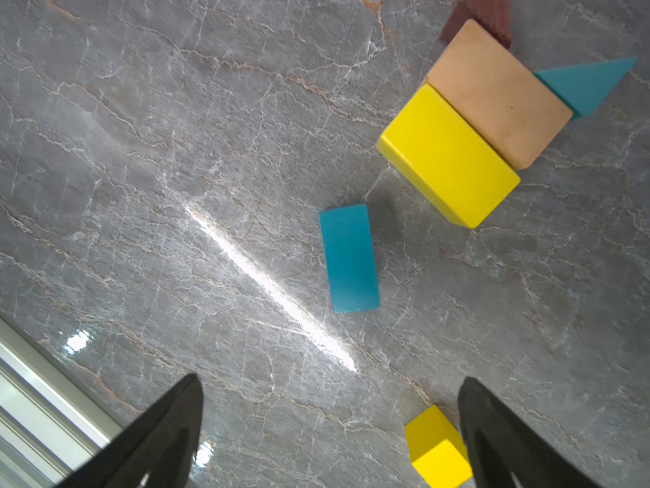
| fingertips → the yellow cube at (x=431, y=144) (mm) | 105 |
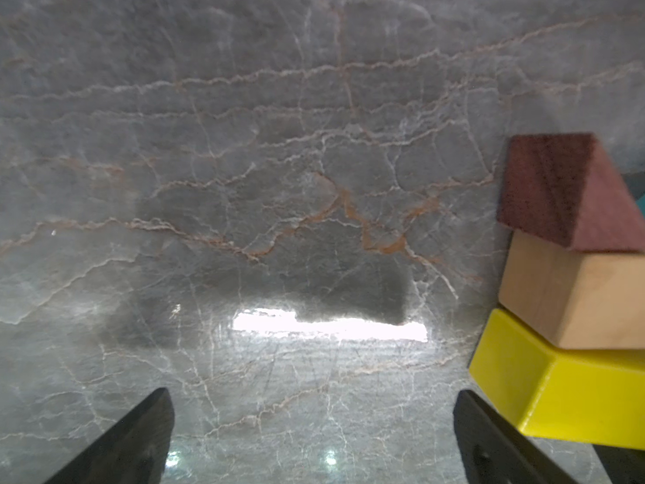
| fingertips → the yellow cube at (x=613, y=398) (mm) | 96 |
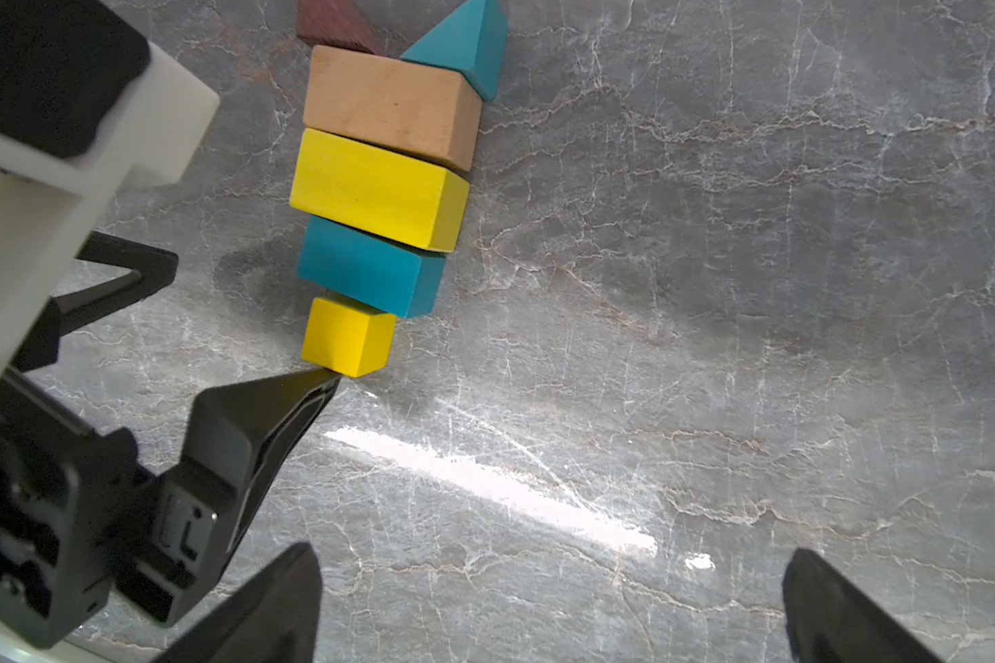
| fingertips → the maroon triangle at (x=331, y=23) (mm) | 193 |
